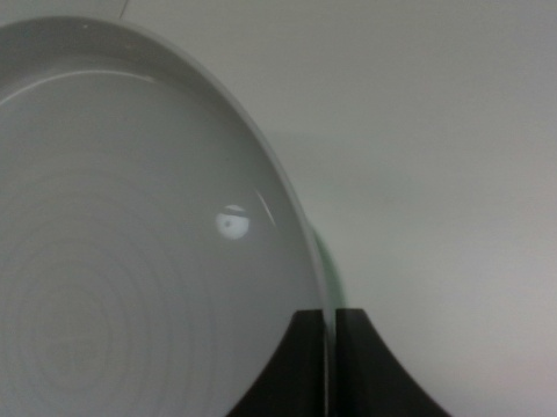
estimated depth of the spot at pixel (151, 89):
5.5 inches
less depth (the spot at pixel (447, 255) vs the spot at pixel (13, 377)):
the spot at pixel (13, 377)
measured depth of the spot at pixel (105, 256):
5.5 inches
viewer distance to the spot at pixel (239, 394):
5.1 inches
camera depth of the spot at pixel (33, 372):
5.6 inches
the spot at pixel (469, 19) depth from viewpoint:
11.2 inches
